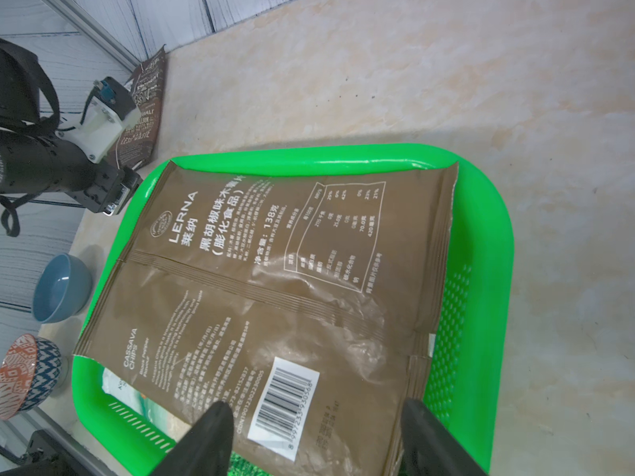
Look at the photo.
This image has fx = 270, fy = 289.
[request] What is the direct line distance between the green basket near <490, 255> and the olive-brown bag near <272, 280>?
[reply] About 5.3 in
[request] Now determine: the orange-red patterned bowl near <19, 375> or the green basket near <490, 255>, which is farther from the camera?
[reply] The orange-red patterned bowl
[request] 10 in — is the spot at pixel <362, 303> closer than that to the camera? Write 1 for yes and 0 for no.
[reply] 1
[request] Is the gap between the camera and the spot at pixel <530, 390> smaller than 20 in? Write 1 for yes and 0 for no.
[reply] 1
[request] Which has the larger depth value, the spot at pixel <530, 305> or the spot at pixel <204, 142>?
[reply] The spot at pixel <204, 142>
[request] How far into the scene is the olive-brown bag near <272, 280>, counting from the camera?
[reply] About 7.4 in
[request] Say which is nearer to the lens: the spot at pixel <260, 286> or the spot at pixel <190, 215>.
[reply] The spot at pixel <260, 286>
